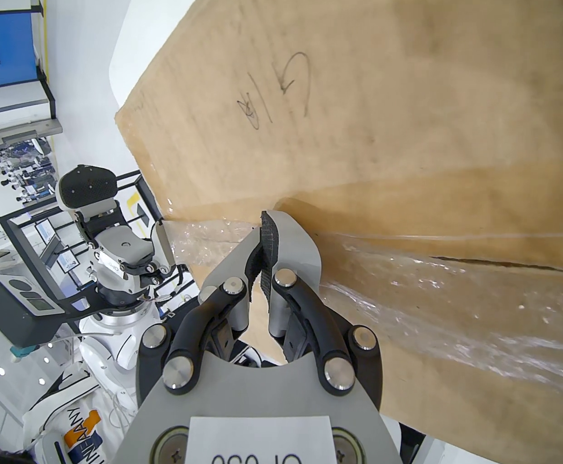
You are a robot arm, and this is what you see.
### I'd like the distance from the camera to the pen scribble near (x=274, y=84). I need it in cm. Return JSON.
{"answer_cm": 7.5}

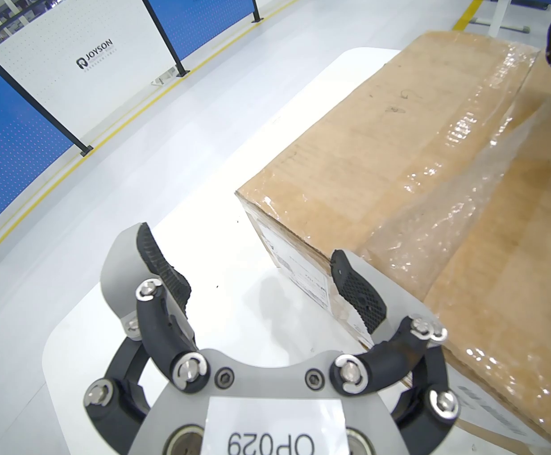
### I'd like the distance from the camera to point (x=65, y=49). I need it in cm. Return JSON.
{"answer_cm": 158.3}

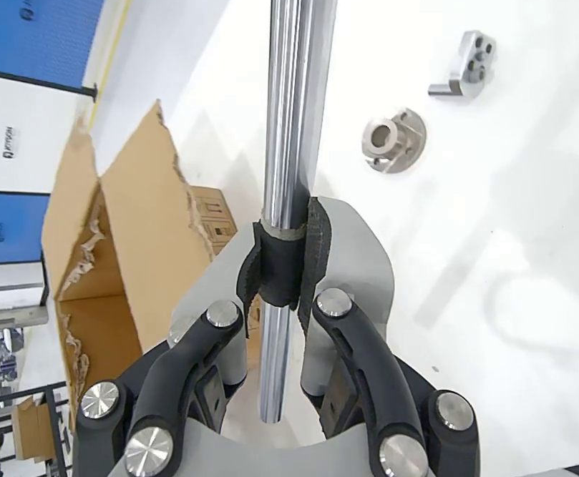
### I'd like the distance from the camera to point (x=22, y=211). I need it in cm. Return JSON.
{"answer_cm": 356.7}

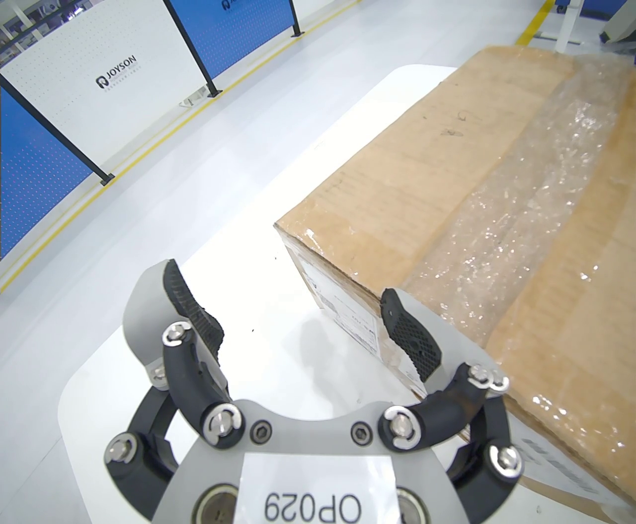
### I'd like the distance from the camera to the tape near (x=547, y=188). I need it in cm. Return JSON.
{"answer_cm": 13.3}

